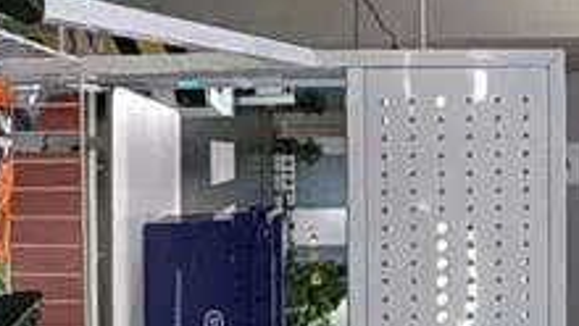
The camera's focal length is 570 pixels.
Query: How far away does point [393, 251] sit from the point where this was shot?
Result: 21.1 inches.
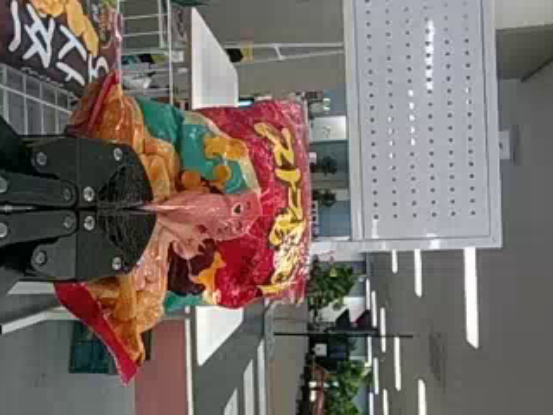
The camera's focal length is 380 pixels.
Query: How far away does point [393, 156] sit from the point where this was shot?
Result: 19.6 inches.
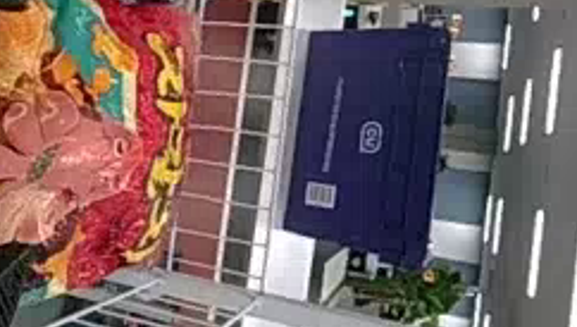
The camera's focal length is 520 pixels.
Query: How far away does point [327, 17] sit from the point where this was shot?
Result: 56.3 inches.
